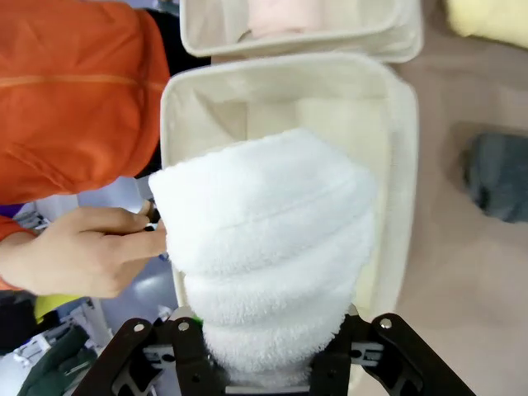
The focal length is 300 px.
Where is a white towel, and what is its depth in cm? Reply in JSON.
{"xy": [265, 247], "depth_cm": 8.1}
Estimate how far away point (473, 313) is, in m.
0.271
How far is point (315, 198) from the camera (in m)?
0.085
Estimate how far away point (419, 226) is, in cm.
29.3
